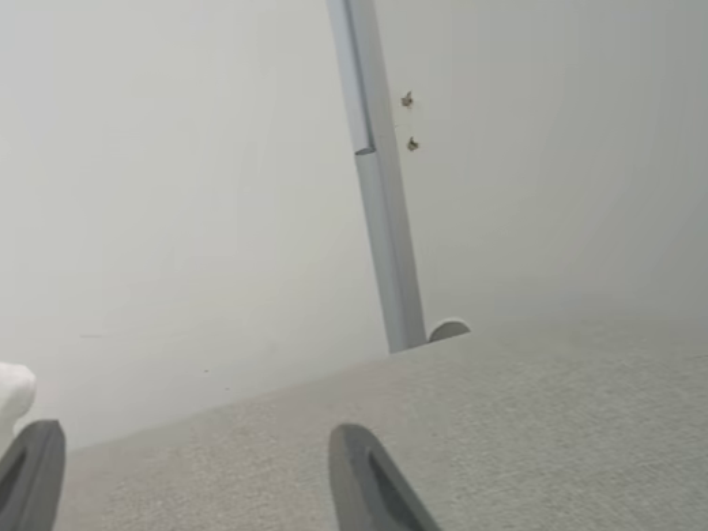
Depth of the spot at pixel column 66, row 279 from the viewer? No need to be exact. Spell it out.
Fifty-two centimetres

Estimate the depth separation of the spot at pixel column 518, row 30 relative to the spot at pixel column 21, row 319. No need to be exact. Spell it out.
Eleven centimetres

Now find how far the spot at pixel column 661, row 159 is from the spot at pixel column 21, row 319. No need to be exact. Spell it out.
Fifty-nine centimetres

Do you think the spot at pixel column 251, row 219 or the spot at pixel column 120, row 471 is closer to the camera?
The spot at pixel column 120, row 471

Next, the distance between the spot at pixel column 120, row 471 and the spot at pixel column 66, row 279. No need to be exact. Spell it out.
Twenty-two centimetres

